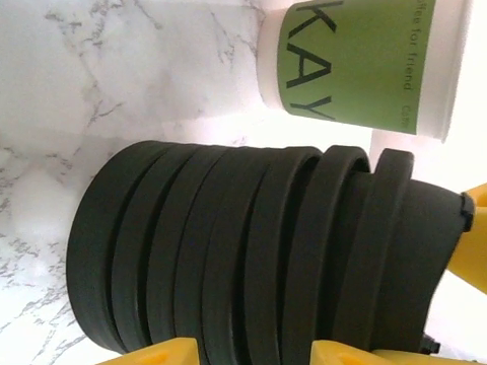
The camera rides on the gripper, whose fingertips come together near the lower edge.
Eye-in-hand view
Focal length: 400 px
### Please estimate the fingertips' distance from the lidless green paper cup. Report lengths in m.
0.171

